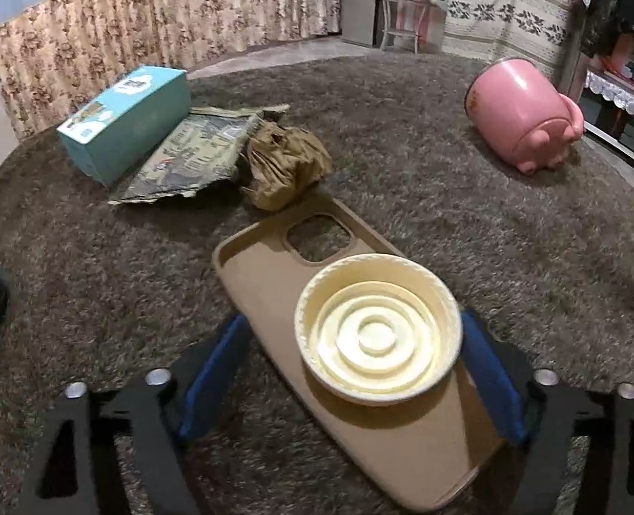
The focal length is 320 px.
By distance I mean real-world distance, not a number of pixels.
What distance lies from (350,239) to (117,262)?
0.138 metres

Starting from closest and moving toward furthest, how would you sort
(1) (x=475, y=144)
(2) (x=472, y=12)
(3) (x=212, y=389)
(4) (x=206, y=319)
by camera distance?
(3) (x=212, y=389) < (4) (x=206, y=319) < (1) (x=475, y=144) < (2) (x=472, y=12)

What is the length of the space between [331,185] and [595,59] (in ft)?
7.178

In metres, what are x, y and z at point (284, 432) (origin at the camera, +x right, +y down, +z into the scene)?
(-0.014, 0.067, 0.107)

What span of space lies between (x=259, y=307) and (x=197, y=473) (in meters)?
0.080

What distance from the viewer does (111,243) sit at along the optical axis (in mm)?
172

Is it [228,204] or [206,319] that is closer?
[206,319]

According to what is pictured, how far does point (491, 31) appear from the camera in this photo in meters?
1.283

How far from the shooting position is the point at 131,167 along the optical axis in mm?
218

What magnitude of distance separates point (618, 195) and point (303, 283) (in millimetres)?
270

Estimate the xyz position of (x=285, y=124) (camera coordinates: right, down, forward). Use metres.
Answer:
(-0.027, -0.106, 0.237)

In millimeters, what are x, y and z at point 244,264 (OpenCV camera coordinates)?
(-36, 4, 156)

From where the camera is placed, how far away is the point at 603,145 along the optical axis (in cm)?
120.8

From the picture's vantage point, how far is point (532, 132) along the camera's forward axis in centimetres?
16.4

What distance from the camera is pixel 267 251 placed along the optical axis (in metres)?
0.161

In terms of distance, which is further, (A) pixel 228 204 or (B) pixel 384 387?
(A) pixel 228 204

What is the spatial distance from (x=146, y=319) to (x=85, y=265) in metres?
0.070

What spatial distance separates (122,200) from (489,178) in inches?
10.02

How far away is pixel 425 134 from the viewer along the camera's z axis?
224mm

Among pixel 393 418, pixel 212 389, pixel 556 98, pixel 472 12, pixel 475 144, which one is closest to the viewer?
pixel 212 389

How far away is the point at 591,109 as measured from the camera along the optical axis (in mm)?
1165

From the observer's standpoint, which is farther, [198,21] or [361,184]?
[198,21]

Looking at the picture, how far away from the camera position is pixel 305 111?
0.245m
